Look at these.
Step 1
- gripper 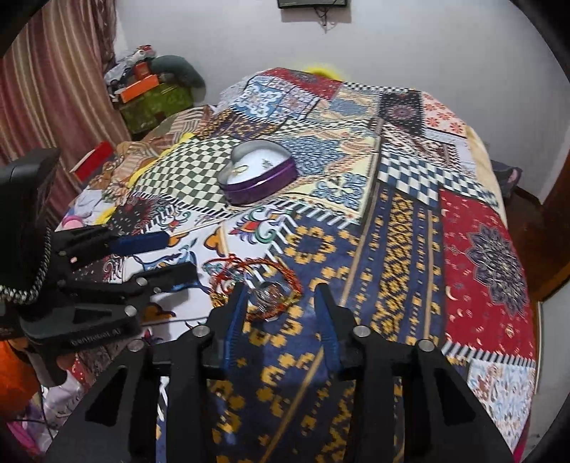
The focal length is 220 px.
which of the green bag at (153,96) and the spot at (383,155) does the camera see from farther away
green bag at (153,96)

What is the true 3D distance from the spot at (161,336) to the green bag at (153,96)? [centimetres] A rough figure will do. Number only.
163

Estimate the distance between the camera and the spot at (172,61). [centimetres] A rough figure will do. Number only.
104

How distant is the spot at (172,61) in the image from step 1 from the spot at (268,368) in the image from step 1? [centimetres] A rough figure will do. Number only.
174

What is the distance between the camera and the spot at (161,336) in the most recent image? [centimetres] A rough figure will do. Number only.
13

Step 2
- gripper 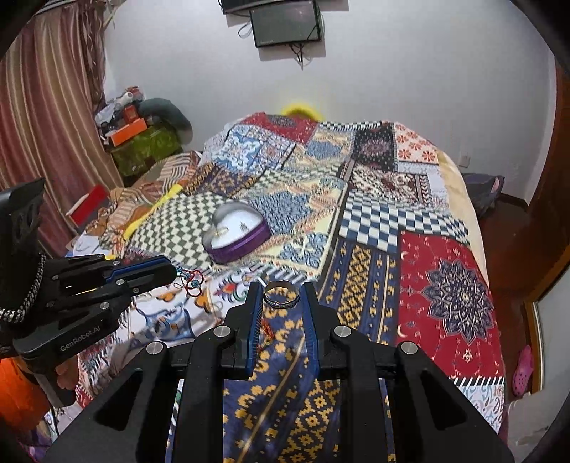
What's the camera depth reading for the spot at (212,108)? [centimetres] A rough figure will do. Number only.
139

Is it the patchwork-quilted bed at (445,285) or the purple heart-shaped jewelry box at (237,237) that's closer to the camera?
patchwork-quilted bed

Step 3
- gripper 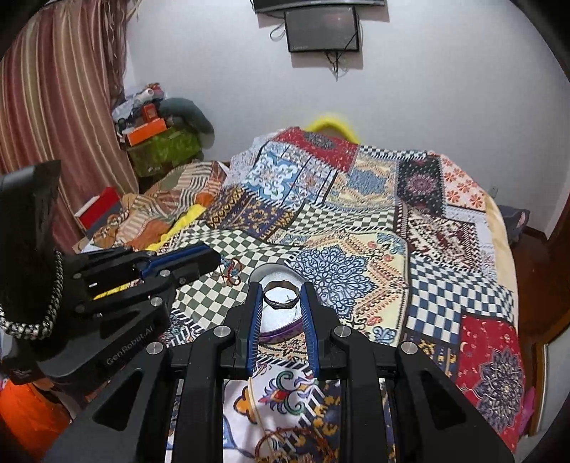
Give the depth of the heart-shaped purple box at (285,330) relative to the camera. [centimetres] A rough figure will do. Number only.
23

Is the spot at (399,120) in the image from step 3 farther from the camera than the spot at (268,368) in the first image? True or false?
true

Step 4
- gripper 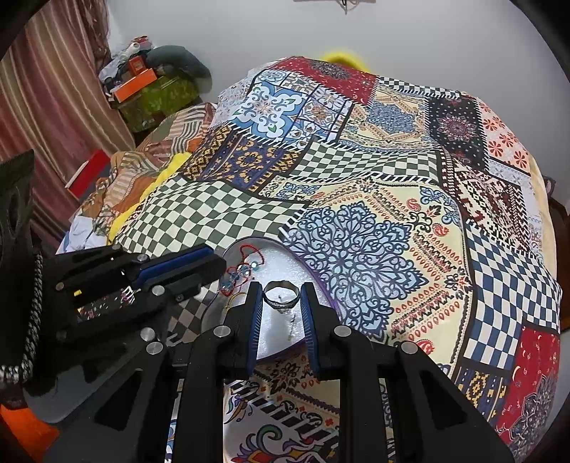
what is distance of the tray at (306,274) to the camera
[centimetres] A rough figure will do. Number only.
16

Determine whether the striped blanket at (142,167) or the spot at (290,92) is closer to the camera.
spot at (290,92)

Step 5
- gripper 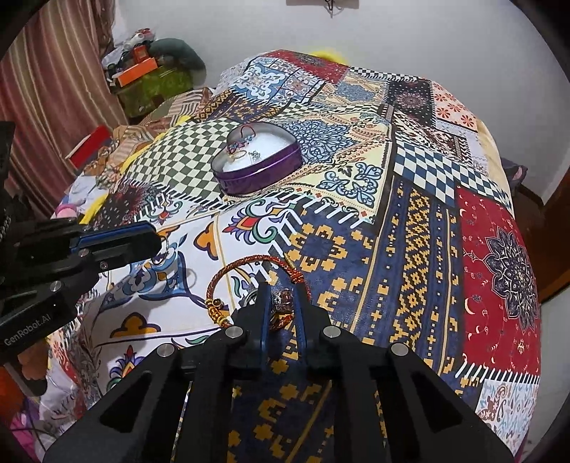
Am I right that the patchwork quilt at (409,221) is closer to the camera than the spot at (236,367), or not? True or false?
false

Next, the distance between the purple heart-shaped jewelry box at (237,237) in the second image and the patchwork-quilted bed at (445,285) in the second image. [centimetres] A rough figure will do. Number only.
29

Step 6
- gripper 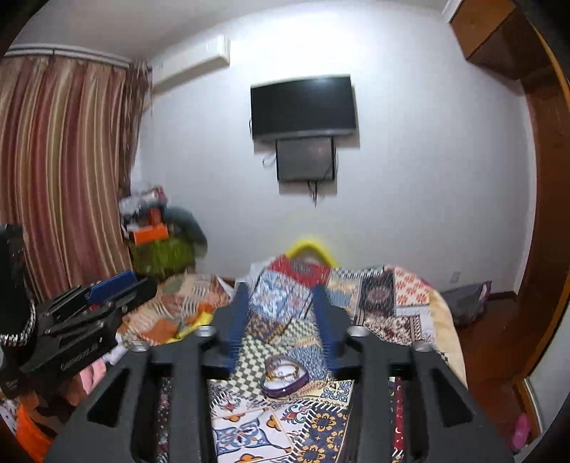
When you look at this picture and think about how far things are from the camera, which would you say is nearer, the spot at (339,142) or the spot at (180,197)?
spot at (339,142)

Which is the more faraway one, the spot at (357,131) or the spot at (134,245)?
spot at (134,245)

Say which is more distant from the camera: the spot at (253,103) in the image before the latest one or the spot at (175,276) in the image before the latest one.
spot at (253,103) in the image before the latest one

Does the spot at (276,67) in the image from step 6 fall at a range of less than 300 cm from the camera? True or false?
true

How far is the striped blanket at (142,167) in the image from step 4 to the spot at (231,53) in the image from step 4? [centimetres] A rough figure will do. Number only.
96

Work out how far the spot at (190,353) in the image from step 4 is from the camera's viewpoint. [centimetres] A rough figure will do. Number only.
7

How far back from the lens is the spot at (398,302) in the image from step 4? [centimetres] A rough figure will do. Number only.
14

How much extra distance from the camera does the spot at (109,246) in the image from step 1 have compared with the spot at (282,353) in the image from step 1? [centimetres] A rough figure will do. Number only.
3

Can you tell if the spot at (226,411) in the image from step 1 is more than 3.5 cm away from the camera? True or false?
true

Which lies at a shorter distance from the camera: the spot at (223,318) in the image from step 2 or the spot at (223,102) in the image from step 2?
spot at (223,318) in the image from step 2

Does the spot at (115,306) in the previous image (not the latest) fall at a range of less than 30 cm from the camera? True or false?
true

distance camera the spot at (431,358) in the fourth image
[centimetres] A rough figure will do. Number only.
10

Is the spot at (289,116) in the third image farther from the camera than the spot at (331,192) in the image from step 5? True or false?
true

